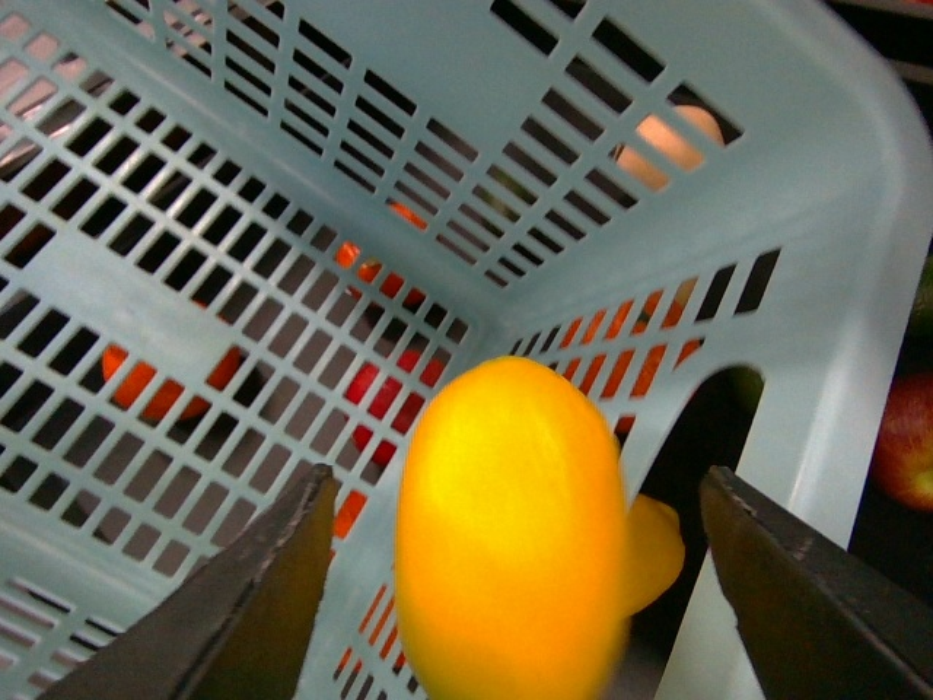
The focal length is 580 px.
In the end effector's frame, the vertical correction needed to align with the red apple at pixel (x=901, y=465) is 146 millimeters down.
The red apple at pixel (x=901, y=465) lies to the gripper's right.
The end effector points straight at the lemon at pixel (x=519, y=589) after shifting 3 millimeters right and 30 millimeters down.
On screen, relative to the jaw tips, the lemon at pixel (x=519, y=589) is lower.
